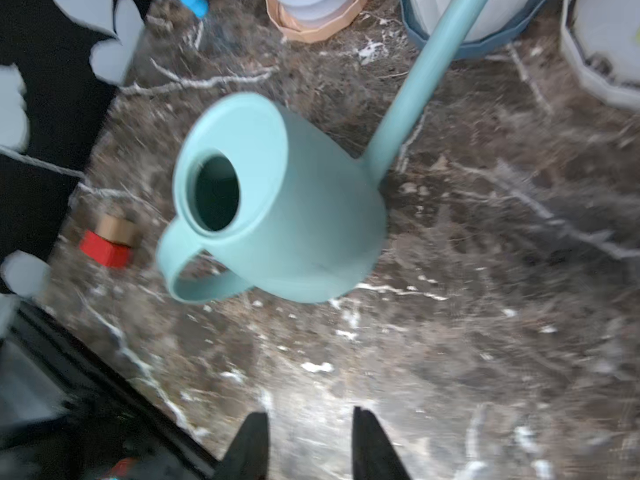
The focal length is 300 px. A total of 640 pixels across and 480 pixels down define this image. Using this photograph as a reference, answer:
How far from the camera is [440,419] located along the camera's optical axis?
0.261 meters

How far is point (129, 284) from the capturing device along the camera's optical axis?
0.398m

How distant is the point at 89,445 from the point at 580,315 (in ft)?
1.573

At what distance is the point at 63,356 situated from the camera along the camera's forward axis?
41.2 cm

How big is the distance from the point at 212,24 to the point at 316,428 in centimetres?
51.3

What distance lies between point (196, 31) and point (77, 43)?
0.646ft

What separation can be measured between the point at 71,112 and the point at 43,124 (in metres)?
0.046

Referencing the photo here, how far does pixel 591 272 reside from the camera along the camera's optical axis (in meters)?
0.250

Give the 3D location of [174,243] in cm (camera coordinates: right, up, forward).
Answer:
(-9.9, -0.3, 19.6)

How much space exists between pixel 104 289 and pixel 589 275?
0.555m

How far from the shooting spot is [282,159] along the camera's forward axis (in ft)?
0.516

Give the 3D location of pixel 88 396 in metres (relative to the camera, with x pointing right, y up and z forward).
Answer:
(-0.309, -0.195, 0.373)

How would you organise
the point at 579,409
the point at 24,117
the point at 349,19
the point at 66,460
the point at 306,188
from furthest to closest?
the point at 24,117 > the point at 349,19 > the point at 66,460 > the point at 579,409 > the point at 306,188

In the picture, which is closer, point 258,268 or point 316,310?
point 258,268

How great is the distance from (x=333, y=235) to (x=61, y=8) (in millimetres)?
554

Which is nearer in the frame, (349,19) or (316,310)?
(316,310)

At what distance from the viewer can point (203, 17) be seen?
446mm

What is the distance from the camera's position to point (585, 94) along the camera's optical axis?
0.904ft

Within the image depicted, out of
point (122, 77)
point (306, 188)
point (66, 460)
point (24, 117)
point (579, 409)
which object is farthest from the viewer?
point (122, 77)

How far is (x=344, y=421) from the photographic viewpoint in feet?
0.931

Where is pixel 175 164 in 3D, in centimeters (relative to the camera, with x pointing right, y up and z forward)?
(-20.4, 9.8, 41.2)

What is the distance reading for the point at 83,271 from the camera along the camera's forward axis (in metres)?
0.431

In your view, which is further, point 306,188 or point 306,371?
point 306,371
